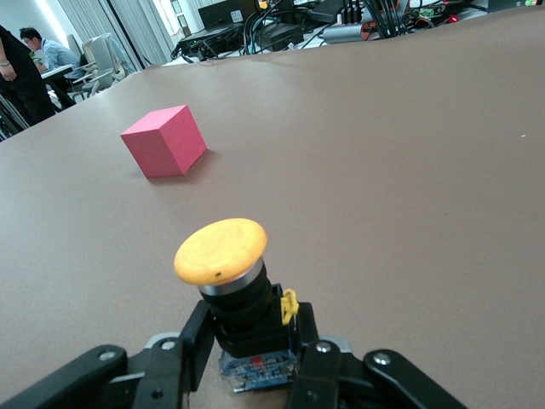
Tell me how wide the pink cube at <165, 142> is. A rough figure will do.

8 cm.

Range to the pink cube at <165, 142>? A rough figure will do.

35 cm.

